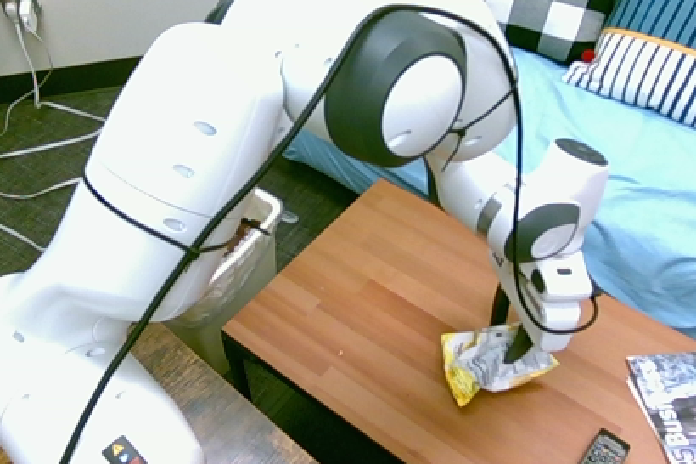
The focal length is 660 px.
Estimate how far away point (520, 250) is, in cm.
74.8
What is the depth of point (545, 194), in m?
0.747
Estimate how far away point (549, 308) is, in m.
0.820
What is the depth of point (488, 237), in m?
0.773
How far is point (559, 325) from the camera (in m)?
0.827
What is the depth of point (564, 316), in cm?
82.3
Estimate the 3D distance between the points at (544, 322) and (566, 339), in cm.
4.1
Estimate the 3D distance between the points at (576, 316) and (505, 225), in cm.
17.9
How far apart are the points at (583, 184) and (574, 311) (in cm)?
16.7
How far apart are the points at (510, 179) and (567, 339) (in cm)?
23.1
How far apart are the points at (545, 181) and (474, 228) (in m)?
0.098
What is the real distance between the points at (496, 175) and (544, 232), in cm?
8.8
